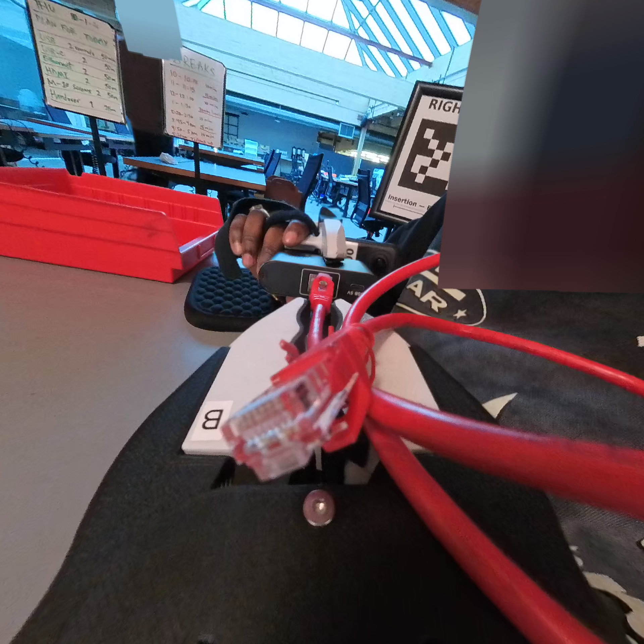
### What depth would a depth sensor at the camera report for the grey bench seen at (62, 348)? No need to be exact. Say it as you would aloud.
Twenty-five centimetres.

### Depth comparison between the red bin seen at (104, 223) and the surface at (444, 130): which is farther?
The surface at (444, 130).

### I need to know which is nearer the camera, the surface at (7, 116) or the surface at (268, 205).
The surface at (268, 205).

### The surface at (412, 28) closer than 840 centimetres to the lens? Write 1 for yes and 0 for no.
1

### How far is the surface at (96, 500) from me, looking through this camera? No need to be exact. Say it as you would aloud.
Five centimetres.

